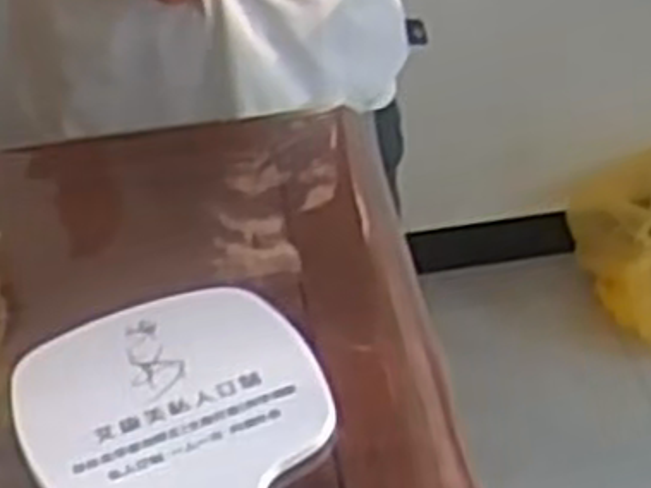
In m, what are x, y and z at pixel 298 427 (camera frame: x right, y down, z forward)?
(-0.013, 0.088, 0.593)

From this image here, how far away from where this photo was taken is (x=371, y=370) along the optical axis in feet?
2.080

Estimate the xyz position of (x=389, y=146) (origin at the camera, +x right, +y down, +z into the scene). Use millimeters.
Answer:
(58, -88, 1130)

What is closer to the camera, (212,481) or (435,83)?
(212,481)

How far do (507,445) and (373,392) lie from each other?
1.253m

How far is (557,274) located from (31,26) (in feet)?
3.320

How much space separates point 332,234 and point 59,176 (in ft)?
1.555

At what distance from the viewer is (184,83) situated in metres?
0.984

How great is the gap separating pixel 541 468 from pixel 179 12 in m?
1.038

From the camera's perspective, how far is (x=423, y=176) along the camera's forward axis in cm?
238.7

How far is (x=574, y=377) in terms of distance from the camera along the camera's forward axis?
69.15 inches

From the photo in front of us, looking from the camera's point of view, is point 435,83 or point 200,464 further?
point 435,83

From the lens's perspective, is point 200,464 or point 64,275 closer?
point 200,464

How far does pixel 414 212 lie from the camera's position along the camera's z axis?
96.06 inches

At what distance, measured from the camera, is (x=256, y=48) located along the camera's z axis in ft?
3.197

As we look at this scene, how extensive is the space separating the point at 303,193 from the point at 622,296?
0.877 metres

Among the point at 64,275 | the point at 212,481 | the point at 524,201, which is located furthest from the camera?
the point at 524,201

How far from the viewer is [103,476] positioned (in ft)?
1.900

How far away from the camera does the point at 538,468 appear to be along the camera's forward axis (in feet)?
5.823

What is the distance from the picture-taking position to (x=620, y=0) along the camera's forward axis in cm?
200.1

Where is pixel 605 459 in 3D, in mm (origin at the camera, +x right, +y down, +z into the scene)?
(387, 298, 1679)

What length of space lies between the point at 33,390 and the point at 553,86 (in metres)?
1.665

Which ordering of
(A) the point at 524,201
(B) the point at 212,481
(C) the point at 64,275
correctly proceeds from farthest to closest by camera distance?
1. (A) the point at 524,201
2. (C) the point at 64,275
3. (B) the point at 212,481
